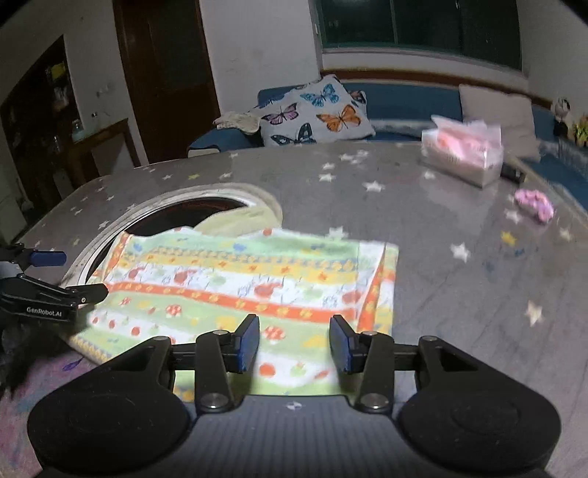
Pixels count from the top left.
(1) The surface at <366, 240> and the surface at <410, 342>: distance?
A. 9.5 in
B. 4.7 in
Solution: B.
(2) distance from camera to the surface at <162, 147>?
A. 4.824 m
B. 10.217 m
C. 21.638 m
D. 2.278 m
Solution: D.
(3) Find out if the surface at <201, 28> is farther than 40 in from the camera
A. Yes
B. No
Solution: A.
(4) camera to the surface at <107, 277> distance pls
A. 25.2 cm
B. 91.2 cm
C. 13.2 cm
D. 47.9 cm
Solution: A.
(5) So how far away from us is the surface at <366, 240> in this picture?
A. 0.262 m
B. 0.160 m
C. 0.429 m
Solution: A.
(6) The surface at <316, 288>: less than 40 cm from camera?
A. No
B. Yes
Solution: B.
